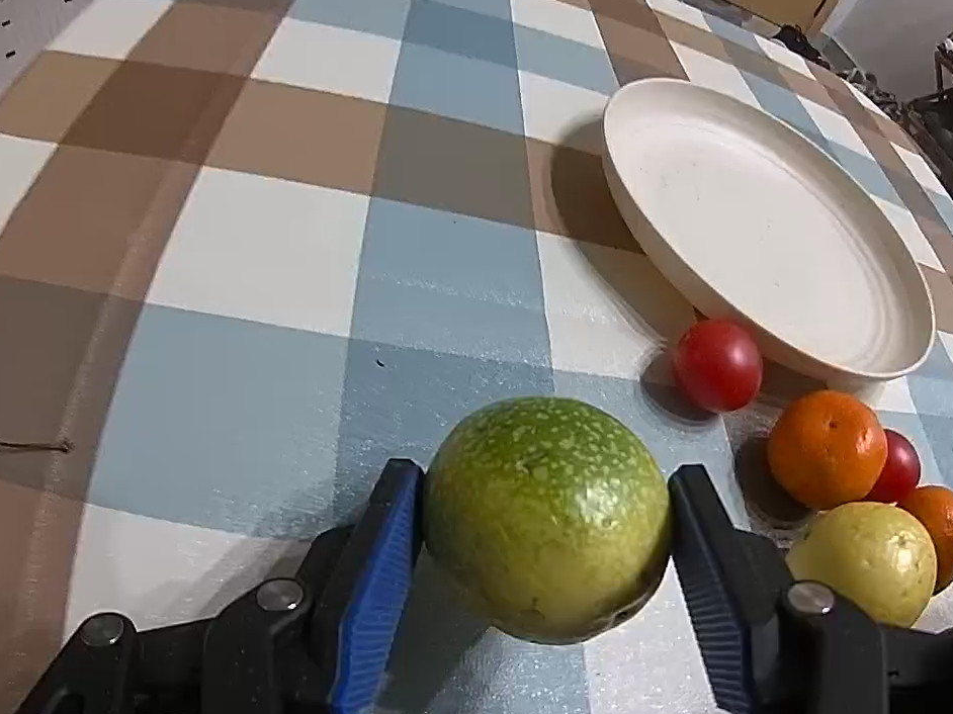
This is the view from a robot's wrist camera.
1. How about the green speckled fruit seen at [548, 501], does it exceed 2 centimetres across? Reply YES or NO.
YES
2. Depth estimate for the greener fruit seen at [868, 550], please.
14.6 centimetres
